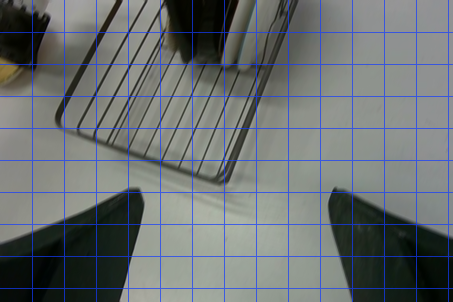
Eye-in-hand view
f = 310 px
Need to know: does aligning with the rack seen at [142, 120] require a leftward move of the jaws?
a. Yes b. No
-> a.
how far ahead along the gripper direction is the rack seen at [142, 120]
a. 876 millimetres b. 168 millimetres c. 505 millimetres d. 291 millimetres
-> d.
